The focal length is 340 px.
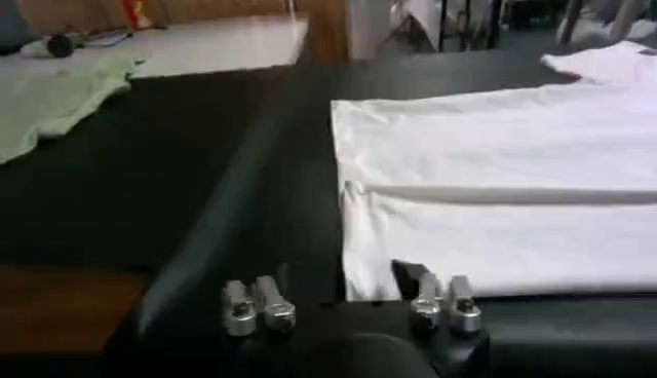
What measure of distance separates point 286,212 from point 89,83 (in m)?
0.63

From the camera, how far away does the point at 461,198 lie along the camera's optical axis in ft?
1.05

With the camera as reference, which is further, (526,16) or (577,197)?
(526,16)

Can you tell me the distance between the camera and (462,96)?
469mm

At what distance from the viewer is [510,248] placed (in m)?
0.27

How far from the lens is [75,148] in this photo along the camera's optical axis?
0.49 metres

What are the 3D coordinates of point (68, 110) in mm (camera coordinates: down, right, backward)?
(-140, -458, -597)

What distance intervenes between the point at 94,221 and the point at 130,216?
3.8 centimetres

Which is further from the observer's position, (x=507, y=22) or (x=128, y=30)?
(x=507, y=22)

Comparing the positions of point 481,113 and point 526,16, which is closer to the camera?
point 481,113

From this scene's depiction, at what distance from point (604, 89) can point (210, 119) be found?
566 mm

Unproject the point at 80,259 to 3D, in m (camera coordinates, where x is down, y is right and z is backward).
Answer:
(0.065, -0.229, -0.314)

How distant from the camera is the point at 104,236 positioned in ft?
1.10

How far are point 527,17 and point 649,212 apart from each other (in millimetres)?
4206

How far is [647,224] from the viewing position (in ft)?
0.91

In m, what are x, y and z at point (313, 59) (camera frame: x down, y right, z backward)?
(-0.467, -0.045, -1.213)

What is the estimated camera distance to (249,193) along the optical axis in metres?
0.37

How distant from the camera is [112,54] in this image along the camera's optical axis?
91.5 centimetres

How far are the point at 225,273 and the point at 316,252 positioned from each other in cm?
7.9

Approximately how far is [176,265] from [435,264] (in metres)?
0.22

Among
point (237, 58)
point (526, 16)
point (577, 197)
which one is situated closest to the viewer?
point (577, 197)

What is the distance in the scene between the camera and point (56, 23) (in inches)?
50.52

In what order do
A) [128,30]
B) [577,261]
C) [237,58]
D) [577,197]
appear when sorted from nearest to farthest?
[577,261] → [577,197] → [237,58] → [128,30]
